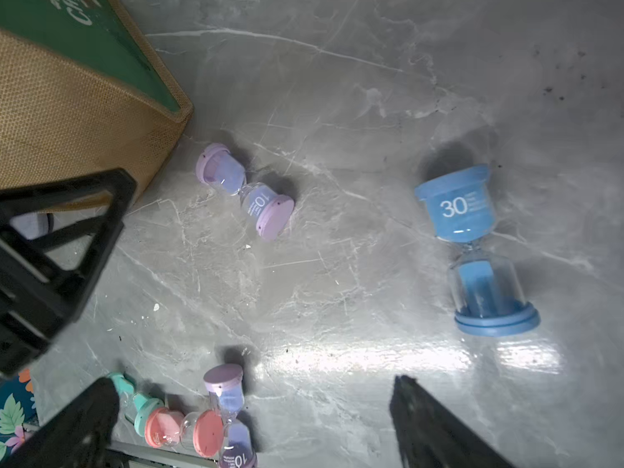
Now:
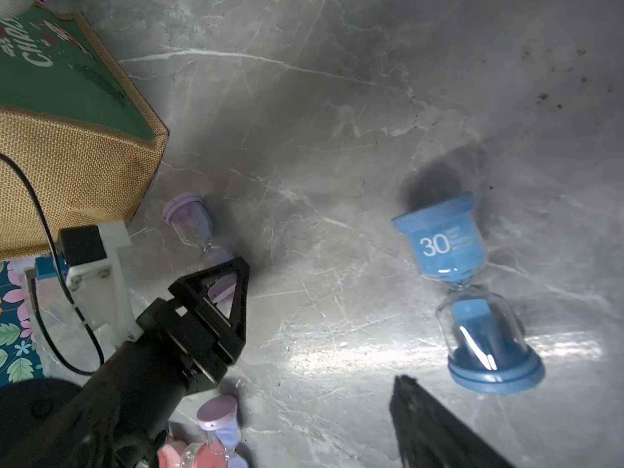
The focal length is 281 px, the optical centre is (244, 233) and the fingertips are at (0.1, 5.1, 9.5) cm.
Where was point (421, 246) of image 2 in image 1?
[441, 208]
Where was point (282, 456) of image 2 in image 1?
[284, 421]
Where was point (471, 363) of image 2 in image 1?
[475, 313]
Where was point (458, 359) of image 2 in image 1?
[463, 312]
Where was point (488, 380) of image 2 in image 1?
[489, 325]
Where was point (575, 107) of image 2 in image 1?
[574, 99]
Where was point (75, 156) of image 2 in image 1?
[108, 114]
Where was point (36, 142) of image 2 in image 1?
[75, 93]
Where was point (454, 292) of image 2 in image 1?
[462, 255]
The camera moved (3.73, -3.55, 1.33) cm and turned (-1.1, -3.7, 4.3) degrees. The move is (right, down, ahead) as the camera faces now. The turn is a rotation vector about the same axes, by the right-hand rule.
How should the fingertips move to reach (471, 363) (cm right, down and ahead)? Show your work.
In image 1: (475, 313)
Lens distortion: small
Without the rotation = (475, 313) rotated by (1.1, 3.7, -4.3) degrees = (511, 293)
Parallax in y = 293 - 363 = -70 px
Pixels from centre = 293 - 233 = 60 px
Depth = (focal length × move down - pixels from centre × move ahead) / parallax = (281 × (-3.55) - 60 × 1.33) / (-70) = (-997.55 - 79.8) / (-70) = -1077.35 / (-70) = 15.4 cm
Right of the camera ≈ 12.4 cm
Down from the camera ≈ 6.7 cm
Offset = (right, down, depth) - fingertips = (12.4, 6.7, 15.4) - (0.1, 5.1, 9.5) = (12.3, 1.6, 5.9) cm
Between the fingers? no
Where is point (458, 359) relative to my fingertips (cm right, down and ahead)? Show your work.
In image 1: (463, 312)
Lens distortion: small
Without the rotation = (463, 312) rotated by (1.1, 3.7, -4.3) degrees = (498, 292)
Parallax in y = 292 - 359 = -67 px
Pixels from centre = 292 - 233 = 59 px
Depth = (focal length × move down - pixels from centre × move ahead) / parallax = (281 × (-3.55) - 59 × 1.33) / (-67) = (-997.55 - 78.47) / (-67) = -1076.02 / (-67) = 16.1 cm
Right of the camera ≈ 12.2 cm
Down from the camera ≈ 6.8 cm
Offset = (right, down, depth) - fingertips = (12.2, 6.8, 16.1) - (0.1, 5.1, 9.5) = (12.1, 1.7, 6.6) cm
Between the fingers? no
